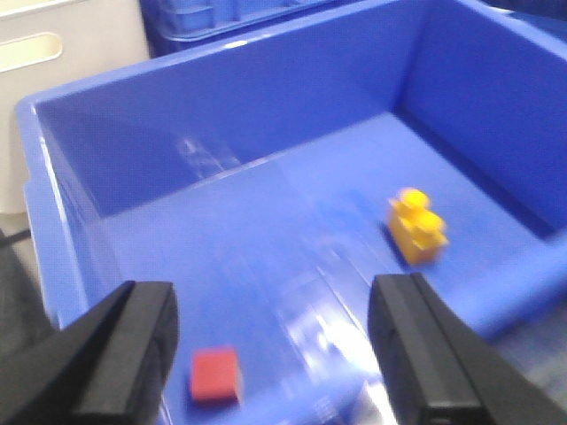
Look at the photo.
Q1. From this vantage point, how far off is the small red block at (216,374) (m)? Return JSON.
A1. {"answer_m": 0.345}

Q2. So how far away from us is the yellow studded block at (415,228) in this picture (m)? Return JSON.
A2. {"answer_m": 0.415}

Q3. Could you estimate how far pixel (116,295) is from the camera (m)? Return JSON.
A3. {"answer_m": 0.101}

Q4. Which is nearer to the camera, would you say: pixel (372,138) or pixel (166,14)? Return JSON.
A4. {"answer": "pixel (166,14)"}

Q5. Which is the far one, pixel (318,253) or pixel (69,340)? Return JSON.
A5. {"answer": "pixel (318,253)"}

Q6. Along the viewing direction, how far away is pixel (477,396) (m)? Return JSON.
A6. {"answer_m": 0.071}

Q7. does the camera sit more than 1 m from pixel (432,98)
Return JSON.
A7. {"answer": false}

